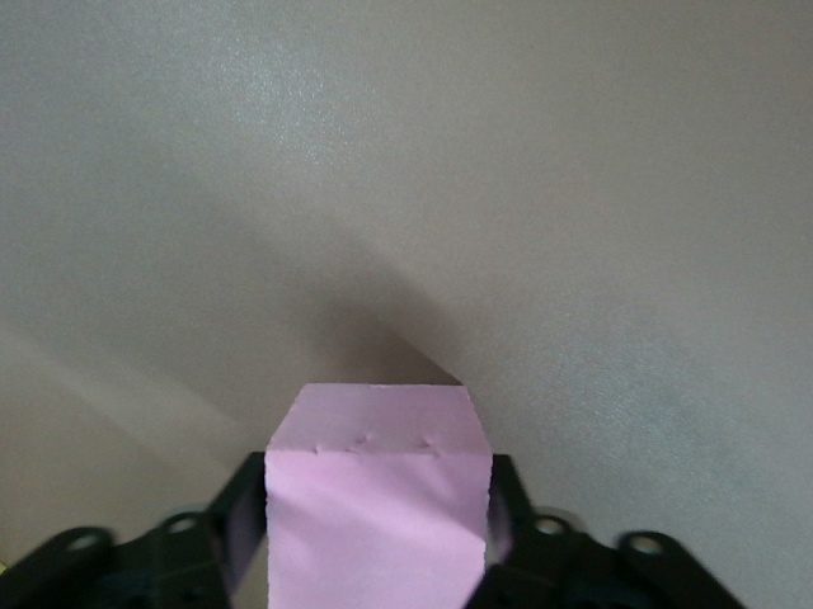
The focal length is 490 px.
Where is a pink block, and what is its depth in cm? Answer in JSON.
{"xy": [379, 468], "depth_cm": 13.2}
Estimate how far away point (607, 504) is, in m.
0.20
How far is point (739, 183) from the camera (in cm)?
17.7
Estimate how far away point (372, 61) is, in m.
0.17
